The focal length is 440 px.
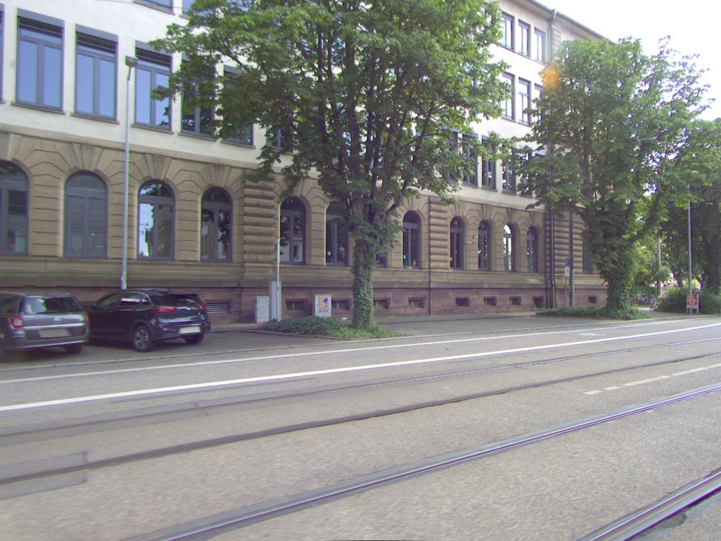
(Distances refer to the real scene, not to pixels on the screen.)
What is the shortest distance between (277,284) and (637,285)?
37792 millimetres

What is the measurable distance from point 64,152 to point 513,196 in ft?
76.2

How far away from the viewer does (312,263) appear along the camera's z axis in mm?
20278

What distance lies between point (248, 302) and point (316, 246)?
400cm

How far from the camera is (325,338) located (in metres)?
13.7

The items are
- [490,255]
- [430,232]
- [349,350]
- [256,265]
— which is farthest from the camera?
[490,255]

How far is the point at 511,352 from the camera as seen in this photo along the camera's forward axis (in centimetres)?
1006

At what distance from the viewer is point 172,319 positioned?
38.1 ft

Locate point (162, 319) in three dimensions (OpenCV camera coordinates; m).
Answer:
(-5.02, 1.20, 11.47)

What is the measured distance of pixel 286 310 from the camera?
19.4 meters

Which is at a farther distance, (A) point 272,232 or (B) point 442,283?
(B) point 442,283

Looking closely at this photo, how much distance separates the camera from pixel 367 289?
15044 mm

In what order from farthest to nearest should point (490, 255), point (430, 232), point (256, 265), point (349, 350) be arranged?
point (490, 255) → point (430, 232) → point (256, 265) → point (349, 350)

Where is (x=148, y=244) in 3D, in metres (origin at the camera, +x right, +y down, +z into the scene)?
(-9.01, -1.08, 19.30)

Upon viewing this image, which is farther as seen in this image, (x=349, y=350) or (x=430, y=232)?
(x=430, y=232)

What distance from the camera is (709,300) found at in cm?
2808

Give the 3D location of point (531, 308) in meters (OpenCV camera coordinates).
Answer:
(10.90, 2.33, 27.88)

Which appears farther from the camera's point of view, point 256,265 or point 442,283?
point 442,283

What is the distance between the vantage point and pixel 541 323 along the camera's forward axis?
60.6ft

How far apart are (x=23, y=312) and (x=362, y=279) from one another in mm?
8949

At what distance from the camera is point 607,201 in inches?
900

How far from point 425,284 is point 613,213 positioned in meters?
10.4

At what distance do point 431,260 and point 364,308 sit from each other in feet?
32.6
